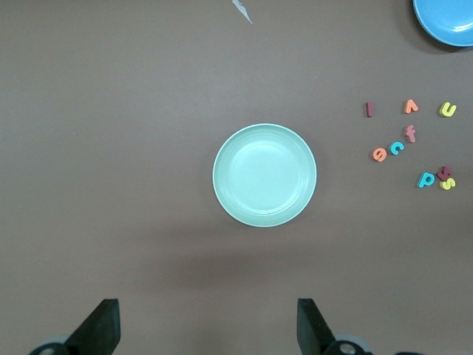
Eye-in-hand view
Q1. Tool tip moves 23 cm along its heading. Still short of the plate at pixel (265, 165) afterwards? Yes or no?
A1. Yes

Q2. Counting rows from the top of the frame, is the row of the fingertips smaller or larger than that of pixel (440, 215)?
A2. The row number is larger for the fingertips.

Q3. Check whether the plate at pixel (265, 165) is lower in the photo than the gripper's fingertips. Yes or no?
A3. No.

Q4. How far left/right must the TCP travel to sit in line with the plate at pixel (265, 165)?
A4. For the plate at pixel (265, 165): 8.1 cm right.

